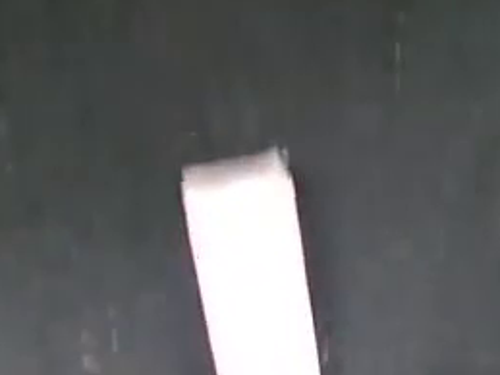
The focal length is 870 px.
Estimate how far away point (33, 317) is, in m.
0.150
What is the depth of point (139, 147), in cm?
14.0
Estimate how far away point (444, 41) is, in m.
0.138
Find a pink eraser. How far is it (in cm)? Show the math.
Location: (261, 343)
Opposite edges: (213, 354), (316, 336)
Size in the image = sqrt((316 - 213)**2 + (354 - 336)**2) = 105 px
True size ~ 1.8 cm
Distance from the camera = focal length * true size / size in the image = 870 * 1.8 / 105 = 14.9 cm
